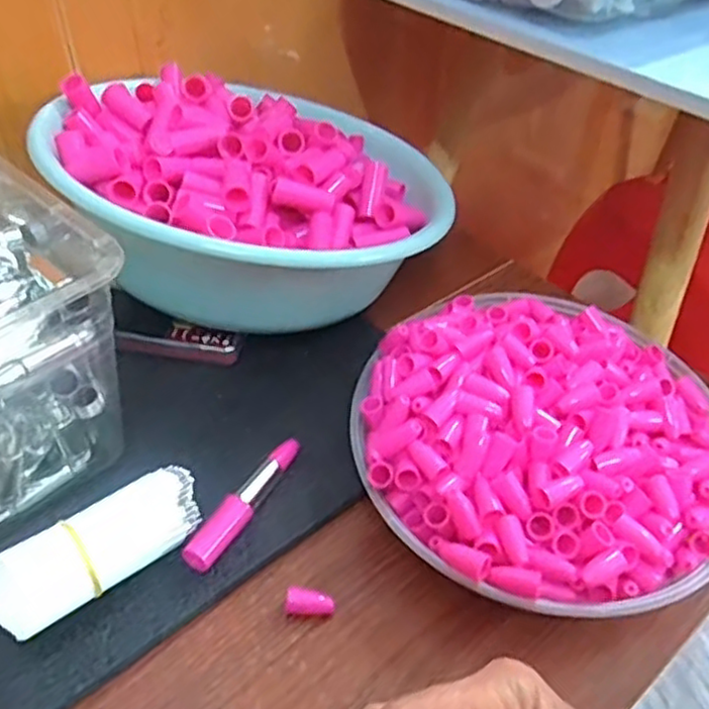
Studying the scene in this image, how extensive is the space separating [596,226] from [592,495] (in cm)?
53.0

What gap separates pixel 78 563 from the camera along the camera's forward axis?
0.354 m

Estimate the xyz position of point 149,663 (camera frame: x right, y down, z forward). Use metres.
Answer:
(-0.104, 0.157, 0.357)

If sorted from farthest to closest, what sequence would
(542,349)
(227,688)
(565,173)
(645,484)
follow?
(565,173)
(542,349)
(645,484)
(227,688)

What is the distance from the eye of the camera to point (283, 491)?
1.403 feet

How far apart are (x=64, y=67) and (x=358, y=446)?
397 mm

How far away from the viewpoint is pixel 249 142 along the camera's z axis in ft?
1.629

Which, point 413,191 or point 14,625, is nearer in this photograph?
point 14,625

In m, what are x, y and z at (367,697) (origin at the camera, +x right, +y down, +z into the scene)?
(0.006, 0.171, 0.350)

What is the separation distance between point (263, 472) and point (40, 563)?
0.418ft

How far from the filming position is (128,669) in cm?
35.5

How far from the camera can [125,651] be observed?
0.356 metres

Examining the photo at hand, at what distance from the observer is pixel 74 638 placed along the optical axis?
356mm

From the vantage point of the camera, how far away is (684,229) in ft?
1.878

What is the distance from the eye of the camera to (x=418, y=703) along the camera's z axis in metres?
0.240

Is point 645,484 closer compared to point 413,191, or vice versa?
point 645,484

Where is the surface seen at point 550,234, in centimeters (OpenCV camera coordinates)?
(46.1, -28.1, 164.3)

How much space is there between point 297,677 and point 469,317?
0.234 metres

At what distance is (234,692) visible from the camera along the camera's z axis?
0.345 m

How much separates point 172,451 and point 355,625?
0.162m

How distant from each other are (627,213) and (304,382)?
0.491 metres

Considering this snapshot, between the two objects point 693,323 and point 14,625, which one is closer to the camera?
point 14,625

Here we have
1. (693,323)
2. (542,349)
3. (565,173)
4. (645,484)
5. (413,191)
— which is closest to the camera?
(645,484)
